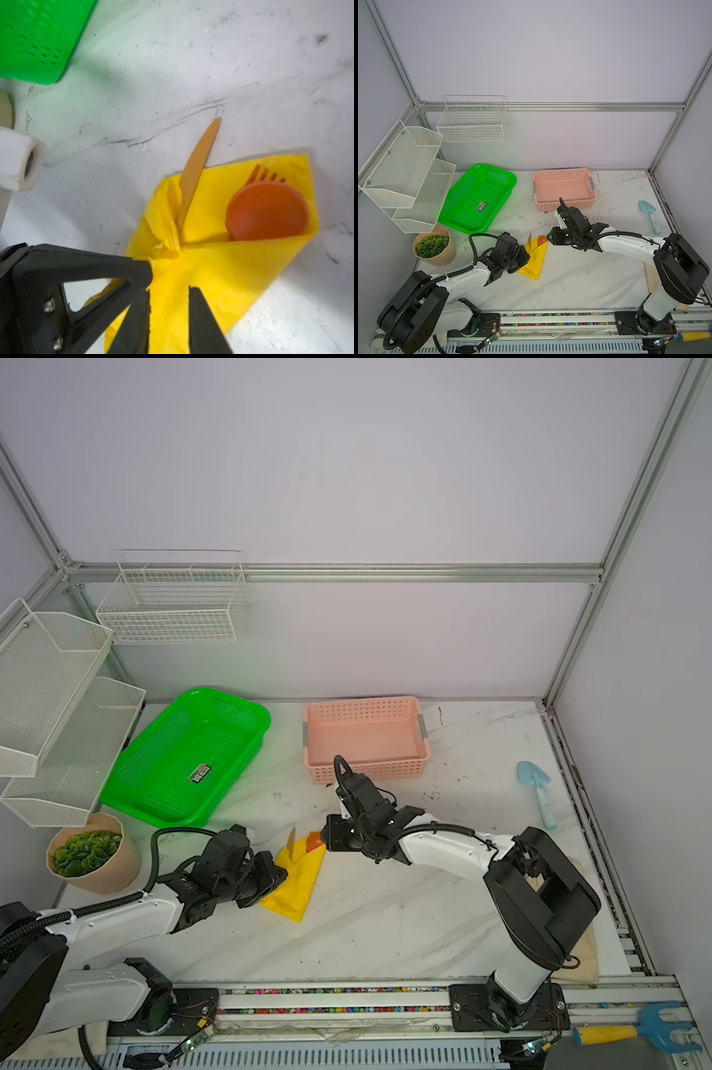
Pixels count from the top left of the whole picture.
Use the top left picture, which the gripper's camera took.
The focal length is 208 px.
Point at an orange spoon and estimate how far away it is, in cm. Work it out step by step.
Pixel: (266, 210)
Edge pixels: (264, 180), (269, 239)
Apparent size = √((269 - 264)² + (239 - 180)²) = 59 px
Real size ≈ 3.2 cm
Distance from the camera = focal length × real size / apparent size = 208 × 3.2 / 59 = 11.3 cm
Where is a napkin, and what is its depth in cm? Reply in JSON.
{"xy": [220, 263], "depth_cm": 13.1}
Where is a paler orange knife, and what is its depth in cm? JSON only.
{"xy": [196, 164], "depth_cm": 15.5}
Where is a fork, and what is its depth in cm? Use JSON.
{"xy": [265, 173], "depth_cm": 12.7}
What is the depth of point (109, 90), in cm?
21.2
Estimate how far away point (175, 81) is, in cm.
17.0
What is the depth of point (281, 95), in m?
0.129
